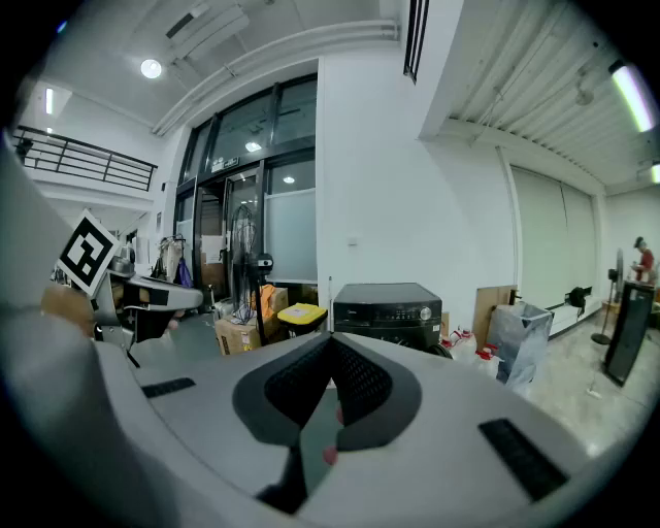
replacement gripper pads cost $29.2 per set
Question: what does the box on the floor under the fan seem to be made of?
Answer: it looks like it's made of cardboard.

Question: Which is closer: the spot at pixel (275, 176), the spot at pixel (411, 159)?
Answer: the spot at pixel (411, 159)

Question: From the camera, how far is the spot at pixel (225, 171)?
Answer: roughly 7.0 feet

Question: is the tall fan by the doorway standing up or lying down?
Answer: it's standing upright.

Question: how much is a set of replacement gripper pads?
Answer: a set costs $29.2.

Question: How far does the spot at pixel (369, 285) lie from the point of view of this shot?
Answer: roughly 4.1 feet

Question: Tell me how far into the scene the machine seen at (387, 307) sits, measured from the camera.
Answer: roughly 2.5 feet

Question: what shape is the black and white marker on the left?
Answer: it's a square, tilted so it looks like a diamond.

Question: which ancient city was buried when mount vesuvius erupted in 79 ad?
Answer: pompeii

